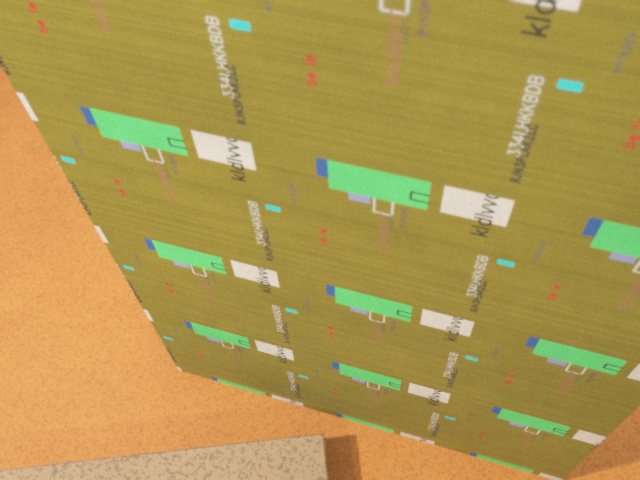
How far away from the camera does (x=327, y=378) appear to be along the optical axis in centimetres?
31.4

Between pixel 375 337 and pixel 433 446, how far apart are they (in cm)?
11.5

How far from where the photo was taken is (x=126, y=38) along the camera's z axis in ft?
0.534

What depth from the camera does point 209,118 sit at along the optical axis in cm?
17.9

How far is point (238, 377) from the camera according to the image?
0.353 m

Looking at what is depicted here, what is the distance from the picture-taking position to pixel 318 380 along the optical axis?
1.051ft

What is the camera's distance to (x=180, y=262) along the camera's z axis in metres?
0.258

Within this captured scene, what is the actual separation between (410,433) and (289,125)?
0.218m

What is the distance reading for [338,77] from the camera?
0.500 ft

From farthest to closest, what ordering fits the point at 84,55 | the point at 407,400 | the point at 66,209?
1. the point at 66,209
2. the point at 407,400
3. the point at 84,55

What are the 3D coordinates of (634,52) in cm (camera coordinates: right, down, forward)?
(5.6, -3.3, 12.4)

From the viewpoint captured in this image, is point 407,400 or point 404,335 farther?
point 407,400

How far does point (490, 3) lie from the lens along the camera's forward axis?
12.5cm

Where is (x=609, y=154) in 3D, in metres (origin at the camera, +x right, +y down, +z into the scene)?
(0.061, -0.018, 0.147)

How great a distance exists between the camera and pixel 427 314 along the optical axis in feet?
0.763

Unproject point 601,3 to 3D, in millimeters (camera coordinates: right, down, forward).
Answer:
(48, -40, 118)

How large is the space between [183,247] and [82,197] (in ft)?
0.125

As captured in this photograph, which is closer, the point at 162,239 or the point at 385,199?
the point at 385,199

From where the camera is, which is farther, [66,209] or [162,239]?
[66,209]

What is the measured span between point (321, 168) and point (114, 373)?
0.241m

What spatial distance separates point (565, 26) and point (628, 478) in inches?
11.07

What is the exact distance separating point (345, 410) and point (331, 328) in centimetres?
9.4

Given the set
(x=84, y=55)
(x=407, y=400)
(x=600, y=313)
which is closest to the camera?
(x=84, y=55)
